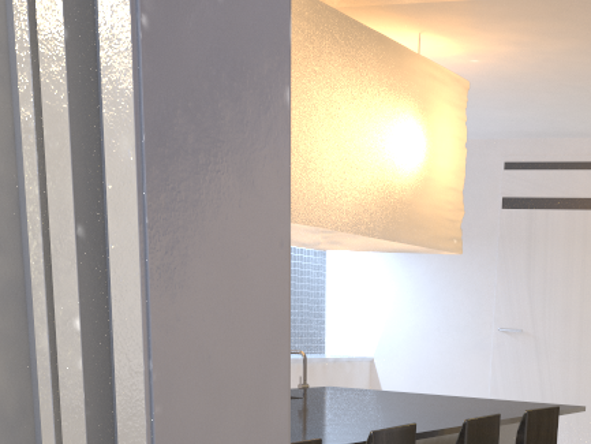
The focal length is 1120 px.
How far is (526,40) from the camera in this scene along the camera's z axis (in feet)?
10.1

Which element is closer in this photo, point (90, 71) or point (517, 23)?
point (90, 71)

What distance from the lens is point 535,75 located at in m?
3.46

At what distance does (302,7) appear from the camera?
2.54 m

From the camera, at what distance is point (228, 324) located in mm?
720

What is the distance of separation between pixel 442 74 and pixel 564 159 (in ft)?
4.88

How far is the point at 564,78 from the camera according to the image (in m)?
3.46

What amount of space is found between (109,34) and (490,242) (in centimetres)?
401

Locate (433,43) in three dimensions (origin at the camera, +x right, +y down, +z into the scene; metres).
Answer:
(0.35, -0.41, 3.18)

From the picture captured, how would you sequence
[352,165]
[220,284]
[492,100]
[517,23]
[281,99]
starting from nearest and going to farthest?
1. [220,284]
2. [281,99]
3. [352,165]
4. [517,23]
5. [492,100]

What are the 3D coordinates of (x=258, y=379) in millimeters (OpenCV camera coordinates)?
(-26, 94, 746)

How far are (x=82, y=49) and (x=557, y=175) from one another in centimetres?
392

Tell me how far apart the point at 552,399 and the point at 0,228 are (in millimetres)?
3839

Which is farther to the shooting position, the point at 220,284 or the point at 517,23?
the point at 517,23

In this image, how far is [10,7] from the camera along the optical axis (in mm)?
802

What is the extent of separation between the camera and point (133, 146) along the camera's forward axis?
660 mm

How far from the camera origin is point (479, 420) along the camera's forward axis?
2072 millimetres

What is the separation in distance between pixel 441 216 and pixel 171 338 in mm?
2484

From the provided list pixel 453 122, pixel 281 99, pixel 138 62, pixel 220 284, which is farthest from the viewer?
pixel 453 122

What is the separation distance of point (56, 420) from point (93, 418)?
26 mm

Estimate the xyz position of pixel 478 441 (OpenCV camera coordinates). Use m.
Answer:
(0.32, 0.37, 2.07)

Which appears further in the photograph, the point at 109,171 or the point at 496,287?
the point at 496,287

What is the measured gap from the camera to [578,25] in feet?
9.46
